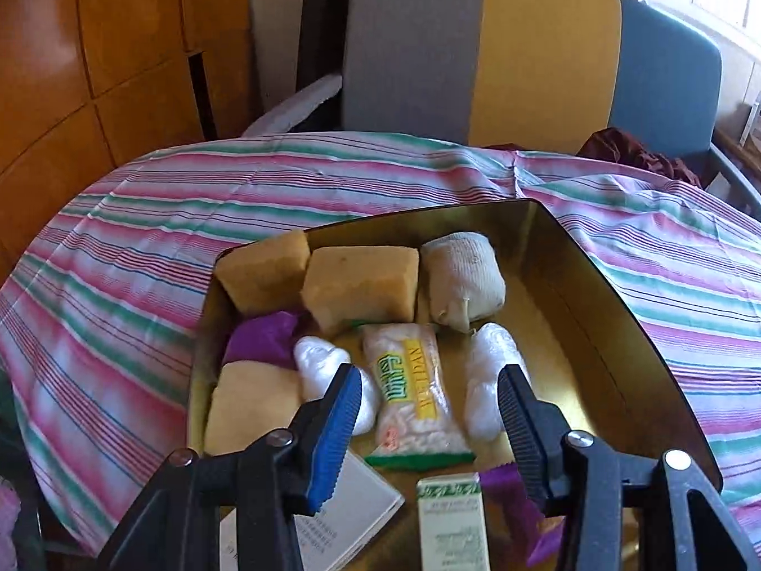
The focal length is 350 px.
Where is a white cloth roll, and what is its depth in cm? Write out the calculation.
Position in the image: (465, 275)
Endpoints: (426, 289), (502, 276)
Size in pixels = √((502 − 426)² + (289 − 276)²) = 77 px
True size ≈ 5.5 cm
Depth = focal length × true size ÷ size in pixels = 350 × 5.5 ÷ 77 = 25.0 cm
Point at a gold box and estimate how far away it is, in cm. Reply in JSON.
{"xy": [605, 292], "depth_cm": 22.1}
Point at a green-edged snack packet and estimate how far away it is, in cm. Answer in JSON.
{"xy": [408, 393], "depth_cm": 18.7}
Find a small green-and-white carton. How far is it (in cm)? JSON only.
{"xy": [453, 540], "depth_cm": 12.4}
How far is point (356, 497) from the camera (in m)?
0.123
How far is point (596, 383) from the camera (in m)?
0.224
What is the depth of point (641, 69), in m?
0.677
